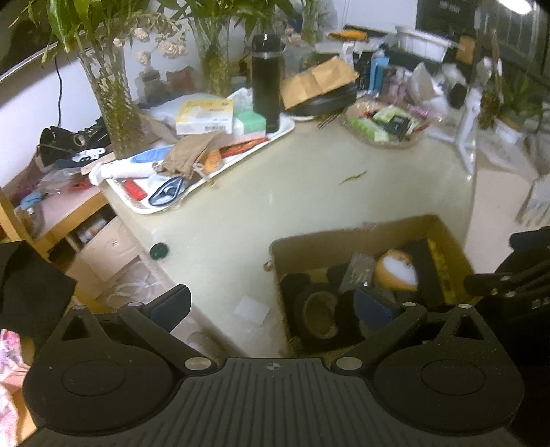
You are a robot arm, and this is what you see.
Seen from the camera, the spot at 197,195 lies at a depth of 44.8 centimetres.
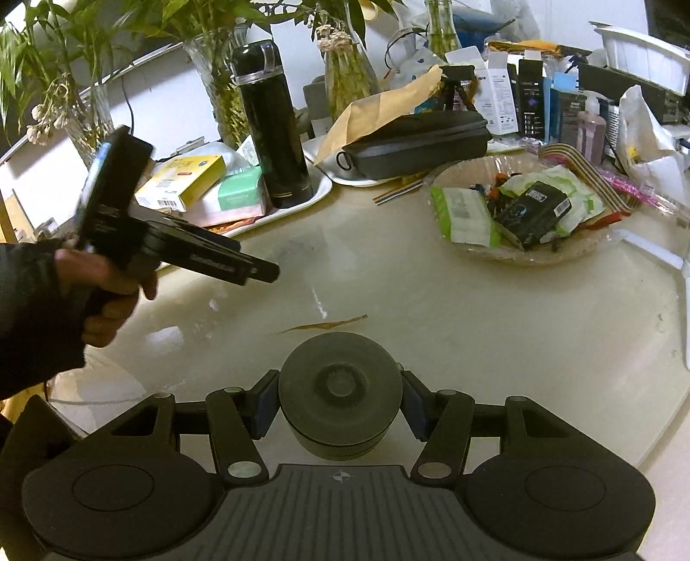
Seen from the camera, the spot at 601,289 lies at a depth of 23.8 centimetres.
